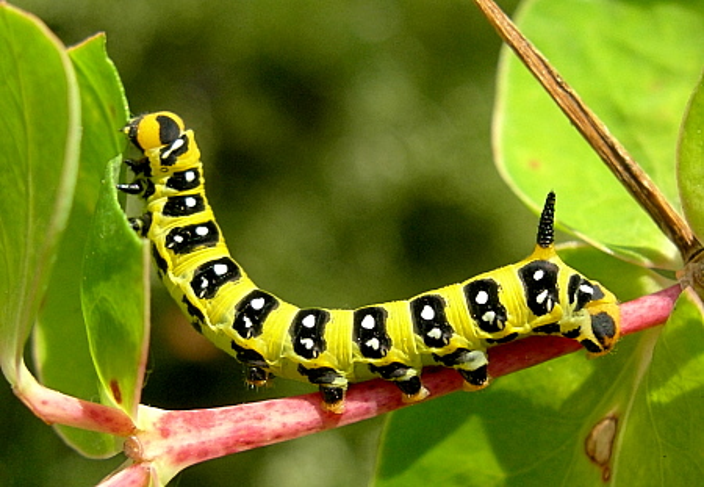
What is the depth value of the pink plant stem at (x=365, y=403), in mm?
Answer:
123
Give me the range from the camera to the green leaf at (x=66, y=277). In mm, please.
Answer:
133
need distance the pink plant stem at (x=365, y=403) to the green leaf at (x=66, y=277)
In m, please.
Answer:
0.034
